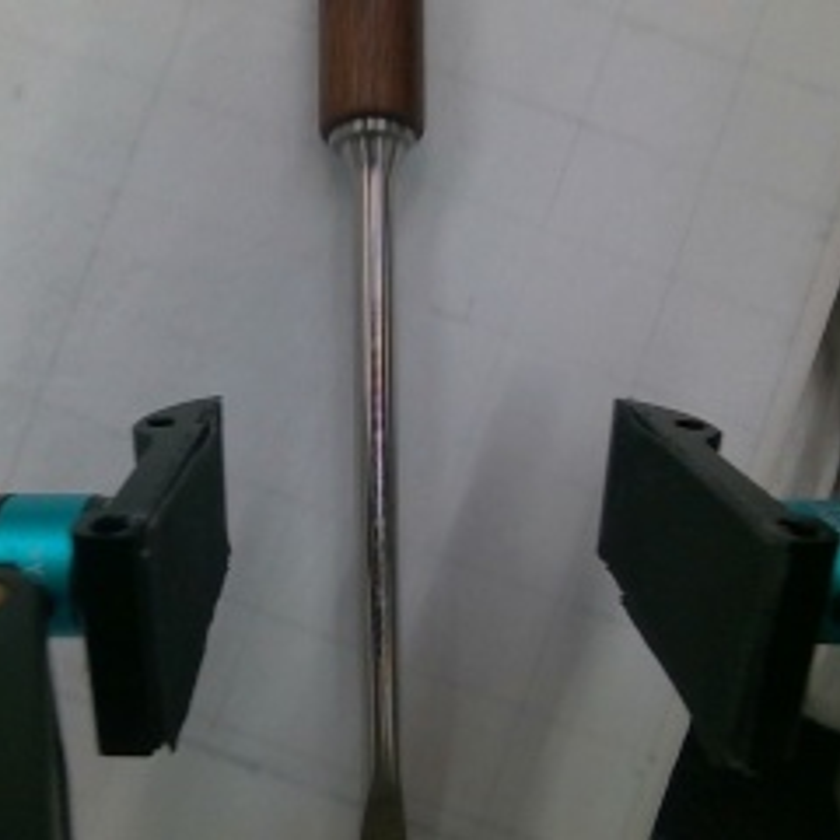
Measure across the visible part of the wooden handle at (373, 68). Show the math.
Physical span ≈ 1.6 cm
Edge pixels: (320, 68), (421, 68)
Span in the image = 421 - 320 = 101 px
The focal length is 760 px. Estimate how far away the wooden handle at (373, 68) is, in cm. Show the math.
Depth = focal length * physical span / span in the image = 760 * 1.6 / 101 = 12.0 cm
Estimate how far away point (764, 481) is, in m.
0.129
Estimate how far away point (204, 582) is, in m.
0.086
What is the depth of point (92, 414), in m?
0.130
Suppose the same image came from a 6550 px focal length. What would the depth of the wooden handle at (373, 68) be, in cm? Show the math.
Depth = focal length * physical span / span in the image = 6550 * 1.6 / 101 = 103.8 cm
